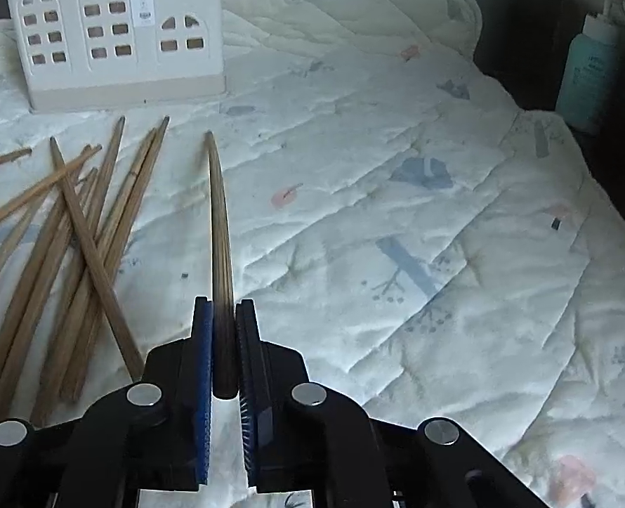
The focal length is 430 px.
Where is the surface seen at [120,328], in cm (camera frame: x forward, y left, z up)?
(15.7, 7.4, -3.1)

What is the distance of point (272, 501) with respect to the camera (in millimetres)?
128

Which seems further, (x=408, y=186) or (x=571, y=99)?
(x=571, y=99)

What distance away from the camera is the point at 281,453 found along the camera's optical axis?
2.91 inches

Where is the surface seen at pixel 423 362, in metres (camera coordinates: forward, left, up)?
(0.175, -0.048, -0.046)

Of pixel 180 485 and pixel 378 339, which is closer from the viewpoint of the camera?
pixel 180 485

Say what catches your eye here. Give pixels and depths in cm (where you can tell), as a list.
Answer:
- mat (430, 218): 24.5 cm
- teal bottle (588, 77)

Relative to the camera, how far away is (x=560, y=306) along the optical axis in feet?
0.654

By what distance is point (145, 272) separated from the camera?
0.197m

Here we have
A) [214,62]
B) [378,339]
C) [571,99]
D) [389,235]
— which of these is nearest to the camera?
[378,339]

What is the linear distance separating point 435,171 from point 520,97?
9.87 inches

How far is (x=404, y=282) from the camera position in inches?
8.15

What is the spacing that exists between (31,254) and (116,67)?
0.199 meters

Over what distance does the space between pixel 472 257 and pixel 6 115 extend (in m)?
0.406

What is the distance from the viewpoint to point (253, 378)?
8.9 centimetres

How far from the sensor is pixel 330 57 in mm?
447

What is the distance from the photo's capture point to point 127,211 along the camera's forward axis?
0.731ft

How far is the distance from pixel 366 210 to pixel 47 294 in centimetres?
17.7
